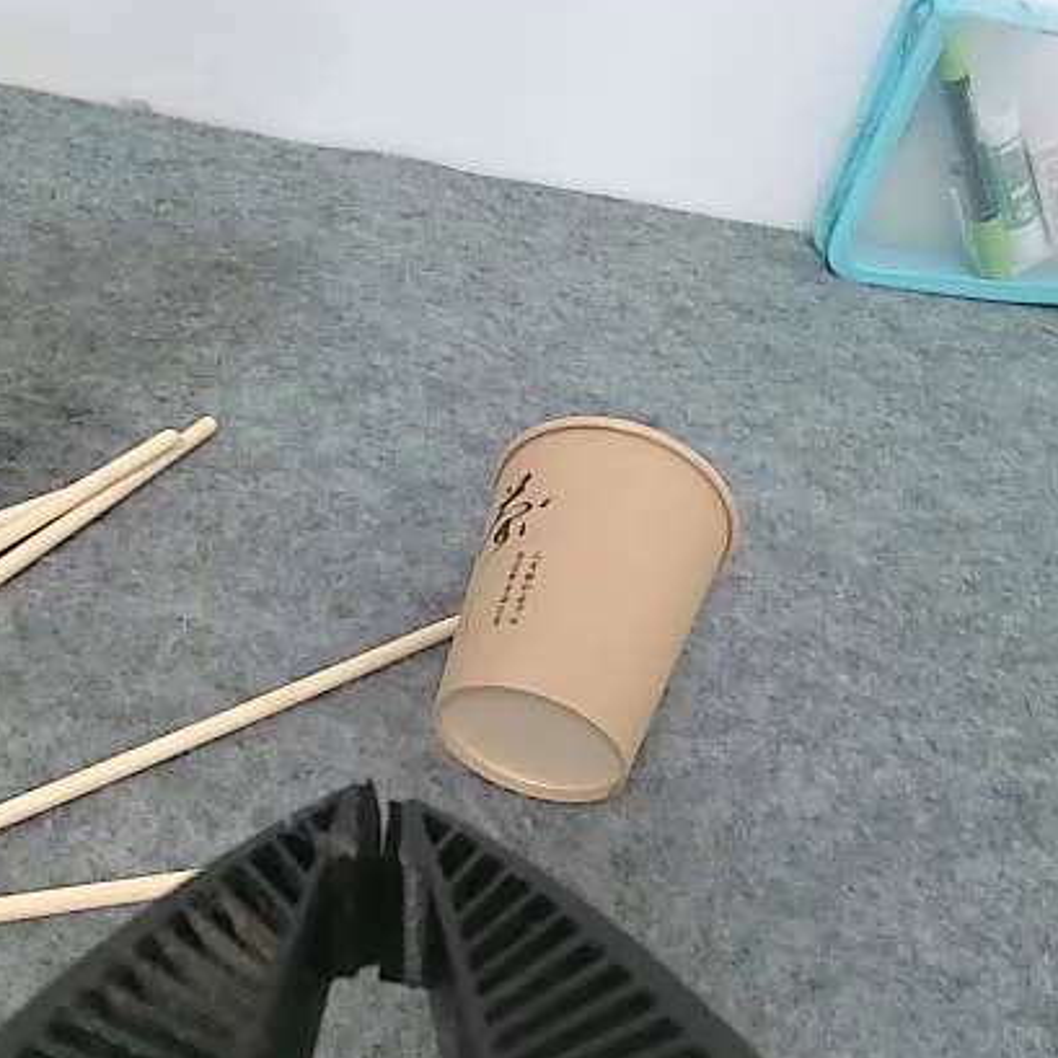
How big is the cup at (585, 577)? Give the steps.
Real span ~ 10.8 cm
Endpoints: (497, 785), (650, 428)
Span in the image = sqrt((650 - 497)**2 + (785 - 428)**2) = 388 px
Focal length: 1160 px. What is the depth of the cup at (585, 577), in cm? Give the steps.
Distance = focal length * real span / span in the image = 1160 * 10.8 / 388 = 32.3 cm
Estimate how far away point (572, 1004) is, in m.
0.095
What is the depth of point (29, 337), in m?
0.392
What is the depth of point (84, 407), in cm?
37.7
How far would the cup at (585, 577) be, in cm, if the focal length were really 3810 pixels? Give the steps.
Distance = focal length * real span / span in the image = 3810 * 10.8 / 388 = 106.1 cm
